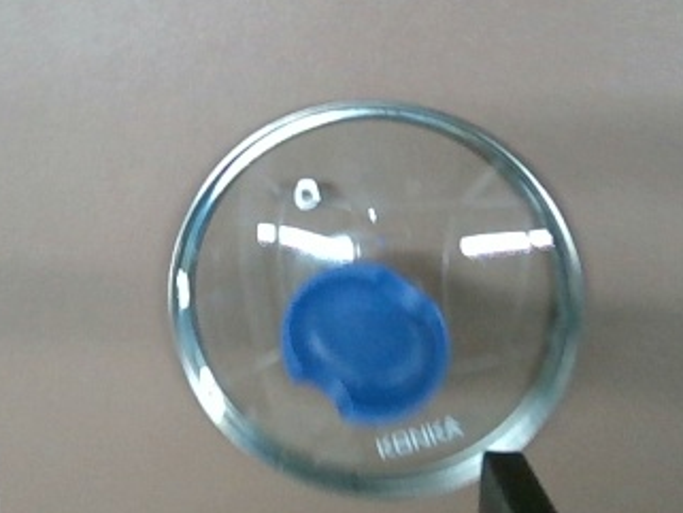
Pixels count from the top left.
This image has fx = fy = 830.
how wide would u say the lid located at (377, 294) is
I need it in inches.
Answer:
The lid located at (377, 294) is roughly 6.9 in across.
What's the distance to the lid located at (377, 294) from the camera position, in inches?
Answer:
Measured from the camera, the lid located at (377, 294) is 11.9 in away.
